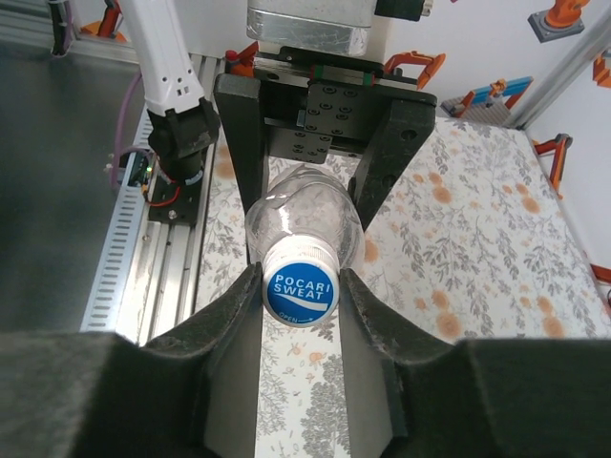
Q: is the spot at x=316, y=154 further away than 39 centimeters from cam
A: No
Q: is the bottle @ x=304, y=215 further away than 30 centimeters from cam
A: No
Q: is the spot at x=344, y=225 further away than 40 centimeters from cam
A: No
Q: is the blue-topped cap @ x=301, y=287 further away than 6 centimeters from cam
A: Yes
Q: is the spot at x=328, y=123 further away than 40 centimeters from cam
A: No
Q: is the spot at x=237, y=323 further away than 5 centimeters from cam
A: Yes
